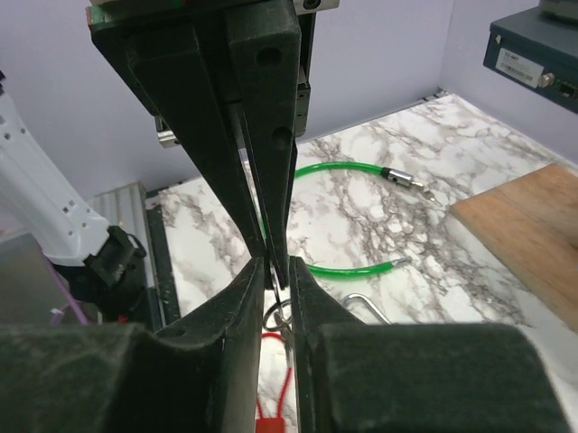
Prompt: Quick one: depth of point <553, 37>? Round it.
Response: Estimated at 12 in.

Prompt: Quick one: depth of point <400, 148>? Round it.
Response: Estimated at 28 in.

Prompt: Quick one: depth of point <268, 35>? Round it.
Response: Estimated at 4 in.

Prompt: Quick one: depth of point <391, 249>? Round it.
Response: Estimated at 22 in.

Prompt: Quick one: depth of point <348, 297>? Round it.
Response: Estimated at 19 in.

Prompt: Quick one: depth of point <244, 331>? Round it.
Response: Estimated at 3 in.

